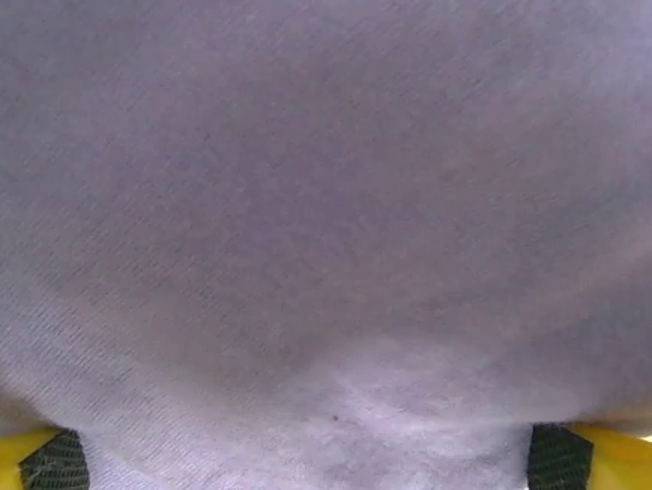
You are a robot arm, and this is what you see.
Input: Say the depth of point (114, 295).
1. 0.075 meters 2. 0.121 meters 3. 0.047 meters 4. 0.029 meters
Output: 1
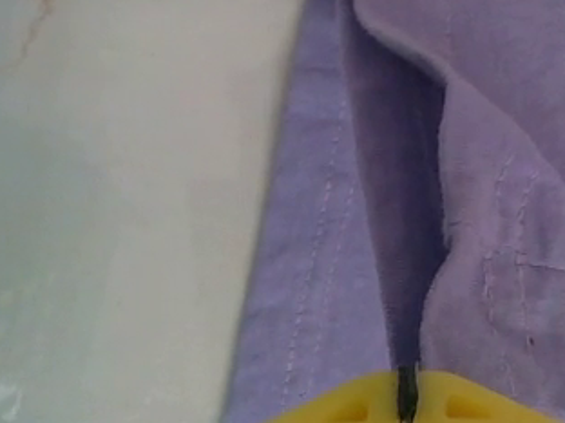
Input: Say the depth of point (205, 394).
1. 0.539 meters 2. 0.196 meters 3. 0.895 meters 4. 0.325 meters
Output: 2
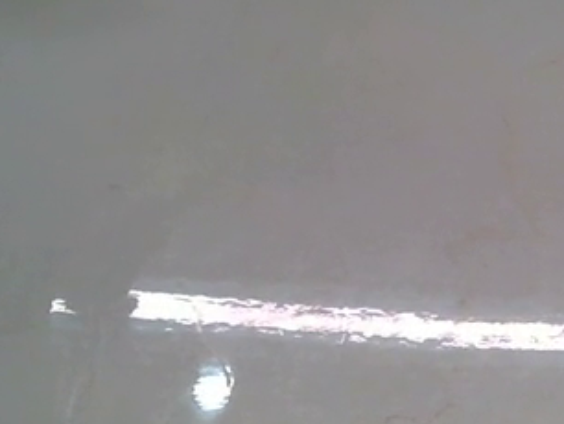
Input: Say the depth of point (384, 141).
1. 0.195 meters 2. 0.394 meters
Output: 1
